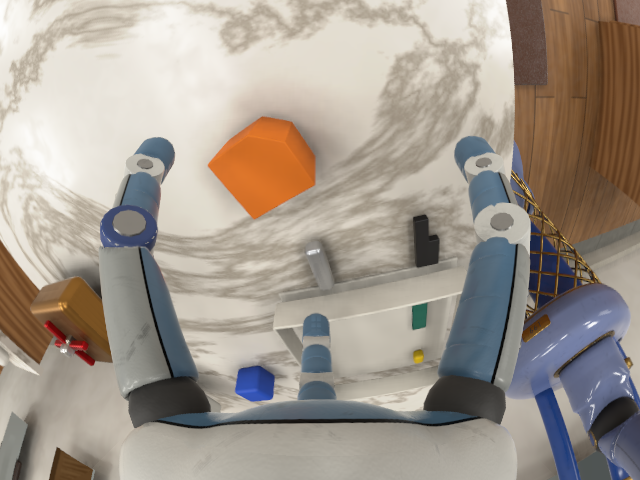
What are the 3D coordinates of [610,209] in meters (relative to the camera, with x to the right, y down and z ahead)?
(2.052, -0.215, 1.157)

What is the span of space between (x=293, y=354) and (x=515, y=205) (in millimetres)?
251

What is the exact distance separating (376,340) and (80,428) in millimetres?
2881

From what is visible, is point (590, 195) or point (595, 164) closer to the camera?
point (595, 164)

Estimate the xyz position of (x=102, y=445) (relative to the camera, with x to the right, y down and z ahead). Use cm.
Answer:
(-172.2, 162.7, 124.9)

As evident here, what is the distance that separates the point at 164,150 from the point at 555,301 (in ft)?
1.835

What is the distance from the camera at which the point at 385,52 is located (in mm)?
139

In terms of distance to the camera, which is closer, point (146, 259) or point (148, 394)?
point (148, 394)

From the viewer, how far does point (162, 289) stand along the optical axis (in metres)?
0.060

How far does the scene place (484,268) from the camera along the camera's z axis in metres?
0.061

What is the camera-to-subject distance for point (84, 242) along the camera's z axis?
0.227 m

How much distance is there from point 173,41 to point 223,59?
0.128 ft

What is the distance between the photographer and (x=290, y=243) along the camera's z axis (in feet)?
0.760

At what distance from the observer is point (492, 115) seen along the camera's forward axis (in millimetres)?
160

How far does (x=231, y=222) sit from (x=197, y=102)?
99 millimetres

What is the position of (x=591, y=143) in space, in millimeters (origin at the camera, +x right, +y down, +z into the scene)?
(1470, -522, 904)

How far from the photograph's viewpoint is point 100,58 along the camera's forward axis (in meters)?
0.123

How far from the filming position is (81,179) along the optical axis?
0.597 feet

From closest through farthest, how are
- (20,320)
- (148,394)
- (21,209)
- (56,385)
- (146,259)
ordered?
1. (148,394)
2. (146,259)
3. (21,209)
4. (20,320)
5. (56,385)

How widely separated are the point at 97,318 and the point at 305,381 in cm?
26.1

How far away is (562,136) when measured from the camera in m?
0.911

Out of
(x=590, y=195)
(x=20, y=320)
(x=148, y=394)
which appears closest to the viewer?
(x=148, y=394)

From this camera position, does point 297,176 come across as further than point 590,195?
No
